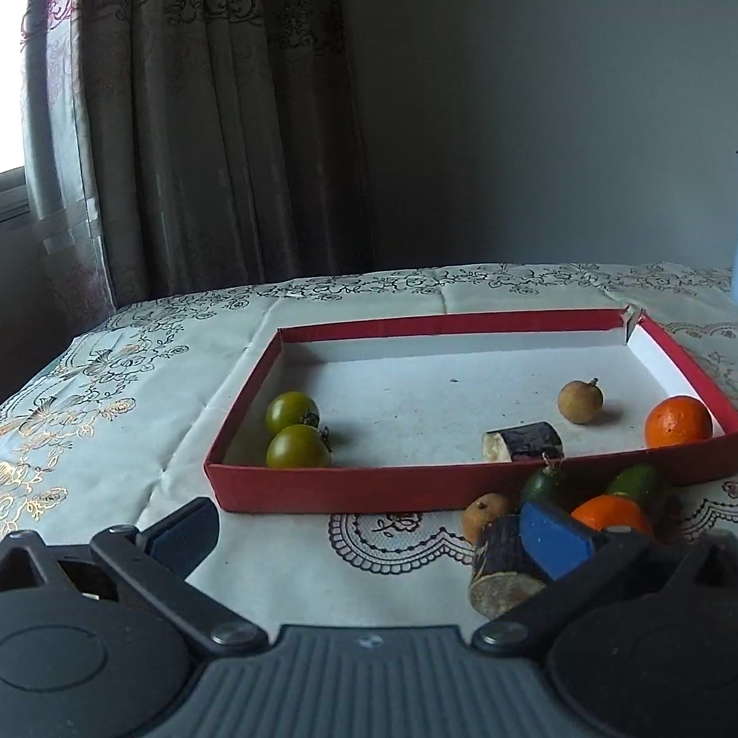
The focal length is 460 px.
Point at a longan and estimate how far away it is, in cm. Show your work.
Pixel: (485, 517)
Opposite edges: (463, 534), (502, 495)
Apparent size = √((502 − 463)² + (534 − 495)²) = 55 px
Physical size ≈ 2.5 cm
Depth = focal length × physical size ÷ apparent size = 460 × 2.5 ÷ 55 = 20.9 cm
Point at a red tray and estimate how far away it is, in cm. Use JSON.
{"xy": [358, 486], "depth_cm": 21.7}
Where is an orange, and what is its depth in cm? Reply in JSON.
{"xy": [678, 422], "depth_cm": 21.0}
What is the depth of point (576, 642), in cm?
5.4
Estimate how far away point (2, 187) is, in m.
0.558
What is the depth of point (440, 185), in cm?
114.4
